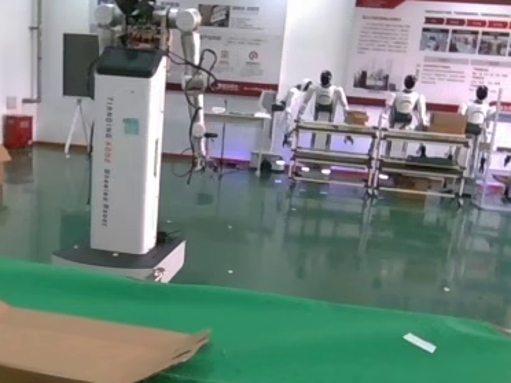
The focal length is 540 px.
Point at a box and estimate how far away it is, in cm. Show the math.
Pixel: (444, 124)
Endpoints: (431, 121), (466, 125)
Apparent size = sqrt((466 - 431)^2 + (125 - 121)^2) = 35 px
Physical size ≈ 35.6 cm
Distance = focal length * physical size / apparent size = 540 * 35.6 / 35 = 549.3 cm
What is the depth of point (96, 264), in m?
2.483
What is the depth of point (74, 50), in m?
6.484
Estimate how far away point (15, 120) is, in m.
6.760
